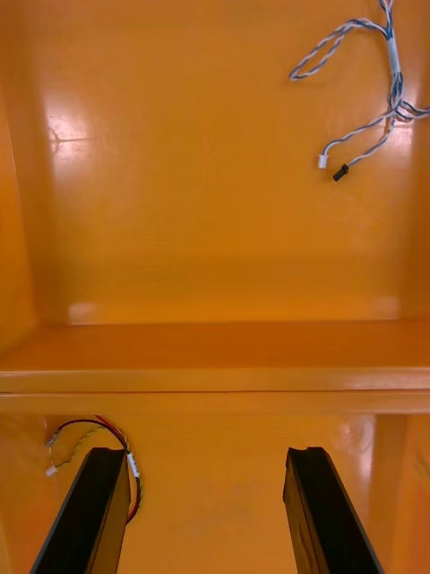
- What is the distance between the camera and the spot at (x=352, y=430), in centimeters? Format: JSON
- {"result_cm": 28.8}
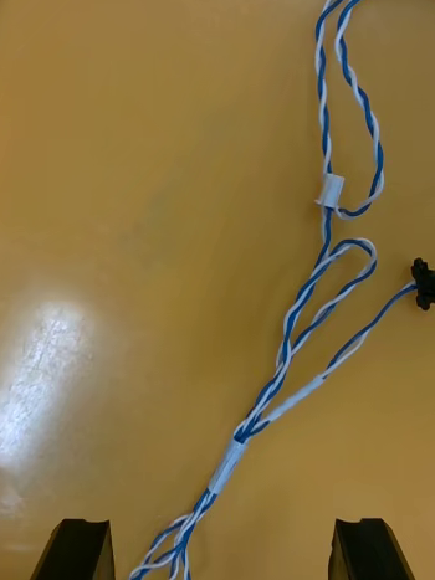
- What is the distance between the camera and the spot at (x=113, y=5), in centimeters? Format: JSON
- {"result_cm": 12.1}
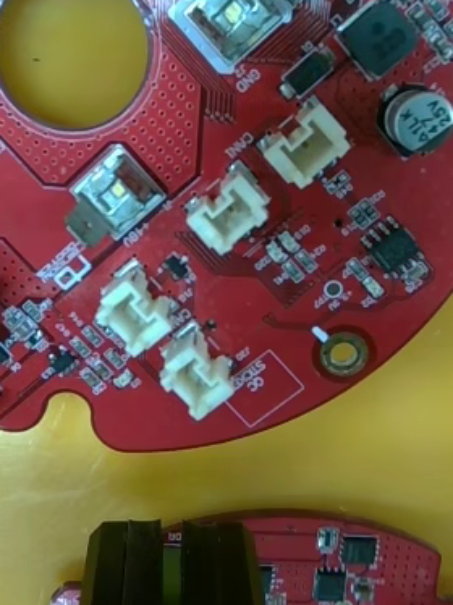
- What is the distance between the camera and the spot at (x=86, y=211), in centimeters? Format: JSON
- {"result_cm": 7.2}
